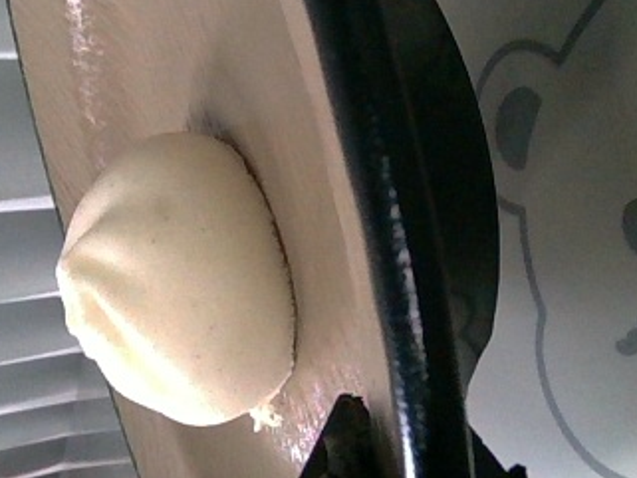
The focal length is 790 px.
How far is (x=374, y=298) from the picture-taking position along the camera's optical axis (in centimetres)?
6.1

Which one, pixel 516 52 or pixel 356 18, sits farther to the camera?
pixel 516 52

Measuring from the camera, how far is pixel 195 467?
0.705 ft

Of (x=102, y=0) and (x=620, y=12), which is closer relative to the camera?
(x=620, y=12)

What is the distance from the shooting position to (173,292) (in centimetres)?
13.6

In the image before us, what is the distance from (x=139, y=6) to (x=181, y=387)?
0.291 ft

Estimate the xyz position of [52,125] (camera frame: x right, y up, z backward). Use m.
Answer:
(-0.082, 0.035, -0.242)

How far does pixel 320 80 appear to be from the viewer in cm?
6.1

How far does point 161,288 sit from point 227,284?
0.037ft

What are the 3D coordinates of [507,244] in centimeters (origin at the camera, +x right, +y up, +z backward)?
(3.8, -0.1, -16.2)

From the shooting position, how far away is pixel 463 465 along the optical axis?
0.06m

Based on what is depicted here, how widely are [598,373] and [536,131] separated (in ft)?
0.15

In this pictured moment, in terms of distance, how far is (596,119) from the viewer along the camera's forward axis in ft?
0.45

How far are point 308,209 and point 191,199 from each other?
25 millimetres

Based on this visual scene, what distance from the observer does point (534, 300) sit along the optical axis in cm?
15.4

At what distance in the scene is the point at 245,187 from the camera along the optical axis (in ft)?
0.47

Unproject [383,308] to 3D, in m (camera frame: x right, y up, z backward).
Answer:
(0.005, -0.005, -0.060)

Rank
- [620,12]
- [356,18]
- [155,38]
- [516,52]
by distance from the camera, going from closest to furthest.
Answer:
[356,18]
[620,12]
[516,52]
[155,38]

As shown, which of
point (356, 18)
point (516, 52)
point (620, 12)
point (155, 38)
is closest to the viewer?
point (356, 18)

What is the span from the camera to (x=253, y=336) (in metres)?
0.14

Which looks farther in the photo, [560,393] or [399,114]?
[560,393]

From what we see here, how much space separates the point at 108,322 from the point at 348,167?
92mm

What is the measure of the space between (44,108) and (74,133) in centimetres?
1.4
